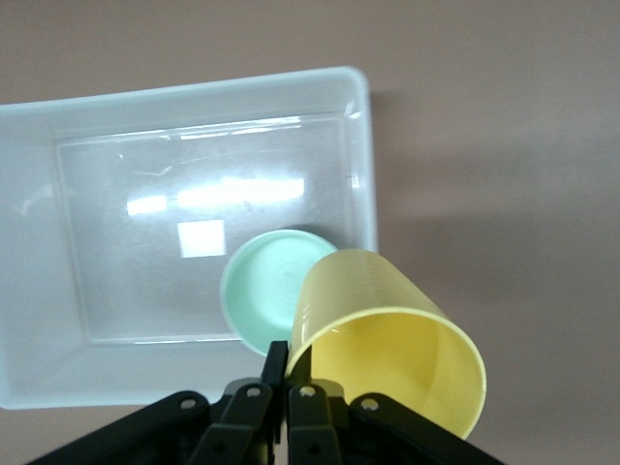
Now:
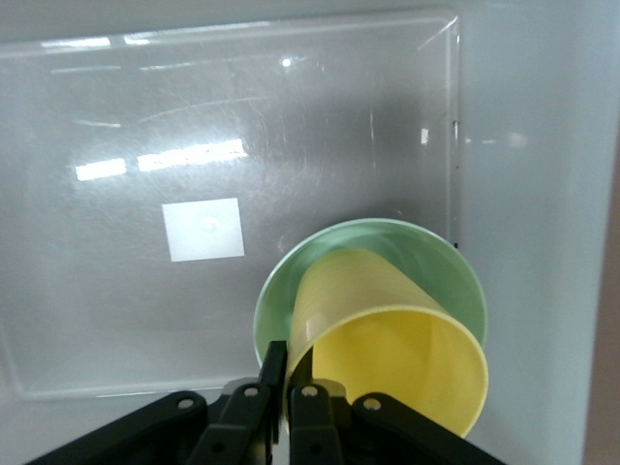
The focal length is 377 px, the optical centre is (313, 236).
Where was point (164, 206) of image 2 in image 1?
[178, 224]
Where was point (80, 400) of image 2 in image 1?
[124, 345]
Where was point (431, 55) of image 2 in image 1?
[332, 138]
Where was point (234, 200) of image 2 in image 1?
[221, 220]
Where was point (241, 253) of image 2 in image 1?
[224, 253]
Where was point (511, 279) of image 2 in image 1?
hidden
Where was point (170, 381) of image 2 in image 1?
[179, 335]
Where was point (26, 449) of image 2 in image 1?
[94, 366]
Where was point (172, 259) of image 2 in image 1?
[182, 256]
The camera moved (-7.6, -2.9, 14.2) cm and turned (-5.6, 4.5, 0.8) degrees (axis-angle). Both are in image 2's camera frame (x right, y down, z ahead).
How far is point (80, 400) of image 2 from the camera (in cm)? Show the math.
Match in image 1: (124, 345)
Lens distortion: small
Corrected for the turn = (124, 345) rotated by (5.6, -4.5, -0.8) degrees = (92, 313)
Parallax in y = 313 - 400 = -87 px
Pixels from centre = 313 - 236 = 77 px
Depth = (focal length · move down - pixels from centre · move ahead) / parallax = (377 · (-2.9) - 77 · 14.2) / (-87) = (-1093.3 - 1093.4) / (-87) = -2186.7 / (-87) = 25.1 cm
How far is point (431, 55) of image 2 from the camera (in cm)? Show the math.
Match in image 1: (332, 138)
Lens distortion: small
Corrected for the turn = (332, 138) rotated by (5.6, -4.5, -0.8) degrees = (301, 98)
Parallax in x = 301 - 431 = -130 px
Pixels from centre = 301 - 313 = -12 px
Depth = (focal length · move right - pixels from centre · move ahead) / parallax = (377 · (-7.6) - (-12) · 14.2) / (-130) = (-2865.2 - (-170.4)) / (-130) = -2694.8 / (-130) = 20.7 cm
